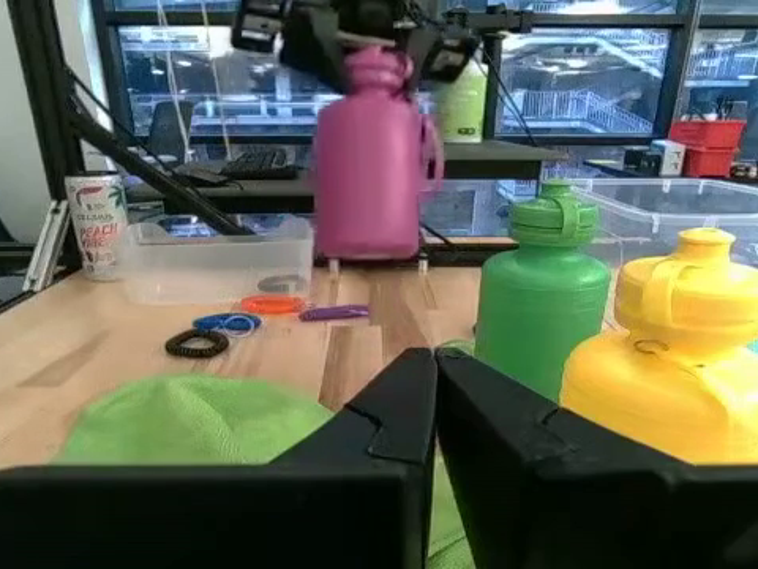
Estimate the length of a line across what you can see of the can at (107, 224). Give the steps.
True size ≈ 6.2 cm
Edge pixels: (74, 230), (127, 221)
Size in the image = √((127 - 74)² + (230 - 221)²) = 54 px
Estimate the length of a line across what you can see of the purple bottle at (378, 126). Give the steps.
True size ≈ 14.9 cm
Edge pixels: (378, 48), (378, 258)
Size in the image = 258 - 48 = 210 px
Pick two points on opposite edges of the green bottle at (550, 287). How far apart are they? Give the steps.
True size ≈ 7.0 cm
Edge pixels: (491, 258), (601, 312)
Size in the image = √((601 - 491)² + (312 - 258)²) = 123 px
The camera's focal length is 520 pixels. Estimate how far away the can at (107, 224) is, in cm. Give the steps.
Depth = focal length × true size / size in the image = 520 × 6.2 / 54 = 59.7 cm
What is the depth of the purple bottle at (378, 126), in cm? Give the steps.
Depth = focal length × true size / size in the image = 520 × 14.9 / 210 = 36.9 cm
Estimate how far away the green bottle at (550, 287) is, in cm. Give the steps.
Depth = focal length × true size / size in the image = 520 × 7.0 / 123 = 29.6 cm
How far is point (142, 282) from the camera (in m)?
0.565
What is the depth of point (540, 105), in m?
2.308
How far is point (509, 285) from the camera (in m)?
0.297
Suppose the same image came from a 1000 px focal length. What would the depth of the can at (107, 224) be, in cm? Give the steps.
Depth = focal length × true size / size in the image = 1000 × 6.2 / 54 = 114.8 cm
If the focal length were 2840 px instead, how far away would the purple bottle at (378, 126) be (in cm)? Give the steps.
Depth = focal length × true size / size in the image = 2840 × 14.9 / 210 = 201.5 cm
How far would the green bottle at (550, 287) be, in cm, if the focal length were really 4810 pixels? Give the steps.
Depth = focal length × true size / size in the image = 4810 × 7.0 / 123 = 273.7 cm
